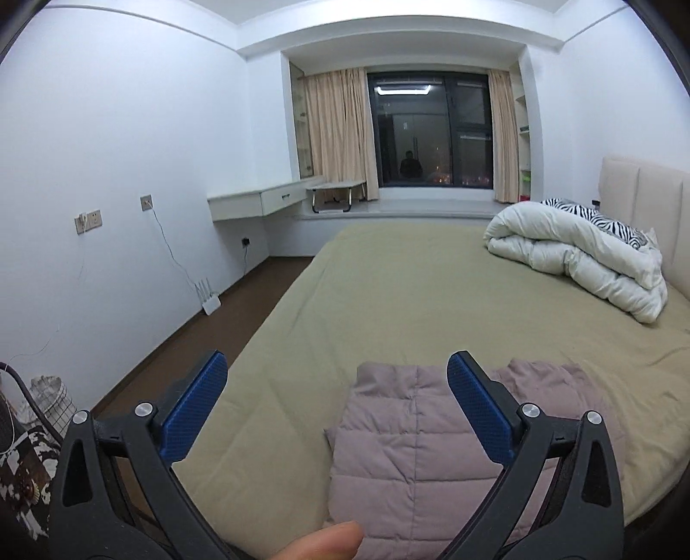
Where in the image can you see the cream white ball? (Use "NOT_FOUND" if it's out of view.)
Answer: NOT_FOUND
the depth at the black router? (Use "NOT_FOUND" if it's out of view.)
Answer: NOT_FOUND
Is the spot at pixel (381, 60) farther from the camera than the white router, or is it the other way around? (Use "NOT_FOUND" if it's out of view.)
Answer: The spot at pixel (381, 60)
